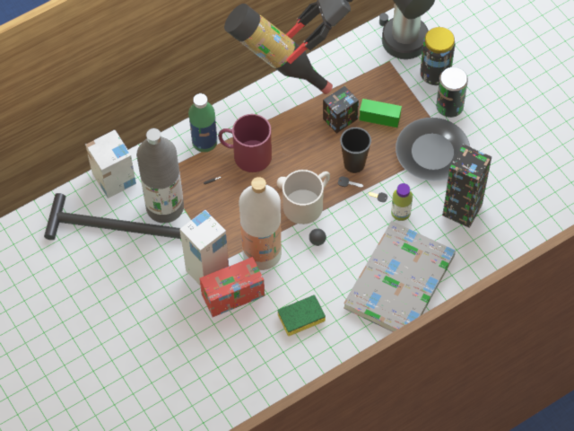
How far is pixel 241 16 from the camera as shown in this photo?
137.75 inches

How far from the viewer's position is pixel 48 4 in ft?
12.009

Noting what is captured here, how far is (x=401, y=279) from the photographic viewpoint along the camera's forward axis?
348.1cm

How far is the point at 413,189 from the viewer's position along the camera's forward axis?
11.885ft

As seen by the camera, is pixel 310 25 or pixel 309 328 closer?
pixel 309 328

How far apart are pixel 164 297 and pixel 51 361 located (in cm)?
28.6

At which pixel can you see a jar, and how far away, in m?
(437, 54), 3.649 m

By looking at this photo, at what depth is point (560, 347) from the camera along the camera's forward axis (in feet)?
12.090

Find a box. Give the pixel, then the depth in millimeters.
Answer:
(232, 286), 3413 millimeters

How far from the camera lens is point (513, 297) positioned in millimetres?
3195

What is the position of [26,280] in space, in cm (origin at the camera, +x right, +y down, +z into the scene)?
(-58.5, 14.6, 351.8)

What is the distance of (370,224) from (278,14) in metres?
0.887

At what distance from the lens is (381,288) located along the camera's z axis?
3.470m

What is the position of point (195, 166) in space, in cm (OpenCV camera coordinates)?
(-21.5, -11.4, 365.9)

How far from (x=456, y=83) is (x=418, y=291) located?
1.657 ft

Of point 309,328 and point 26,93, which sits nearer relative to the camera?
point 309,328

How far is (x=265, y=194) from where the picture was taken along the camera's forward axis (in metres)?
3.293

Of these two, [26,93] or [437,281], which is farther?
[26,93]

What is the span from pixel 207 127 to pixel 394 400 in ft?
2.560
